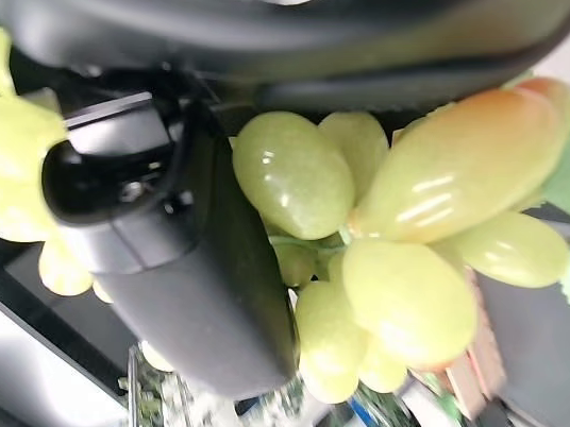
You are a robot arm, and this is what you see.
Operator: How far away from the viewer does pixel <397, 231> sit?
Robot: Measured from the camera, pixel <397, 231> is 7.6cm away.
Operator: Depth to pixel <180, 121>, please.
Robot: In this image, the depth of pixel <180, 121> is roughly 6.1cm.
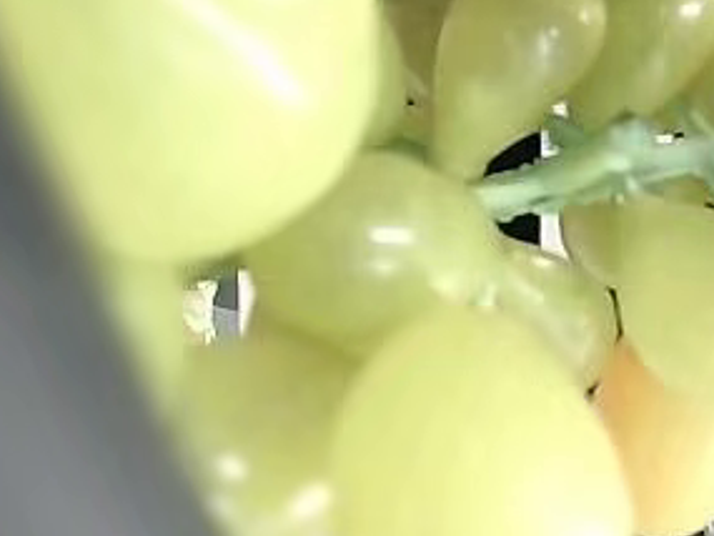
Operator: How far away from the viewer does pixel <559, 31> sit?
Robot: Measured from the camera, pixel <559, 31> is 7.6cm away.
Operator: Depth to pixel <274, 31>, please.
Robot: In this image, the depth of pixel <274, 31> is roughly 7.5cm.
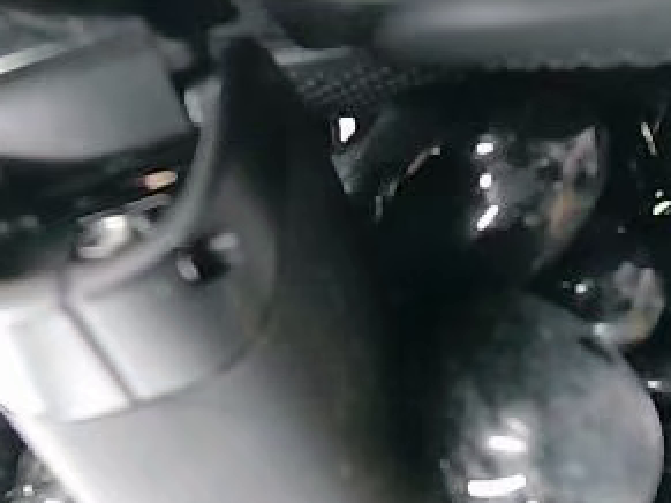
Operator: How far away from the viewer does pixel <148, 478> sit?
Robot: Measured from the camera, pixel <148, 478> is 6.0cm away.
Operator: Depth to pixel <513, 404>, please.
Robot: In this image, the depth of pixel <513, 404> is roughly 6.7cm.
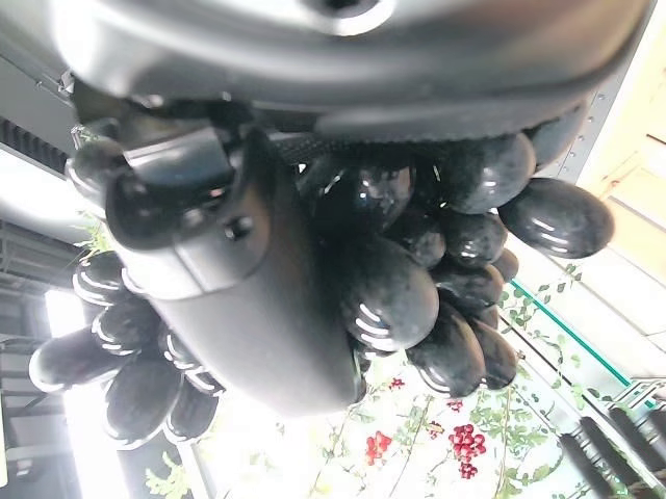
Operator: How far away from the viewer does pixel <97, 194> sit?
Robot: Measured from the camera, pixel <97, 194> is 7.0cm away.
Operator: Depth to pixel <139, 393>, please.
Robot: In this image, the depth of pixel <139, 393> is roughly 9.6cm.
